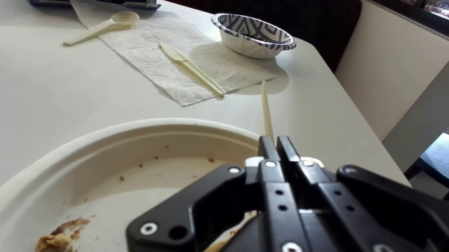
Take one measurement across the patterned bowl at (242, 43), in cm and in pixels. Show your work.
Physical size: about 12.5 cm
Edge pixels: (217, 27), (293, 48)
Apparent size = sqrt((293 - 217)^2 + (48 - 27)^2) = 79 px
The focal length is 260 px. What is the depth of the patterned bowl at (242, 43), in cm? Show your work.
Depth = focal length * physical size / apparent size = 260 * 12.5 / 79 = 41.1 cm
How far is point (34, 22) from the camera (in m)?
0.328
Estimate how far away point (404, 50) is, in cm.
76.8
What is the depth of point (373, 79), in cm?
89.0
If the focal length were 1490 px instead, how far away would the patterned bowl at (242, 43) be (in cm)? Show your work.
Depth = focal length * physical size / apparent size = 1490 * 12.5 / 79 = 235.8 cm
